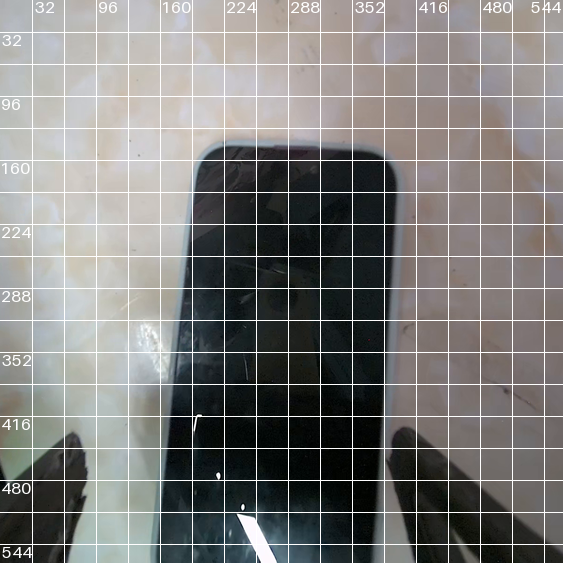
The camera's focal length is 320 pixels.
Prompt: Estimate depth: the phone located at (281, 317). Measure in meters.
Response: around 0.109 m

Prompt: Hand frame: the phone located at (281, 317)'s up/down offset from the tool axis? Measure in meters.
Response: 0.024 m up

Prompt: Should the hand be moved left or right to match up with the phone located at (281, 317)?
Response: right

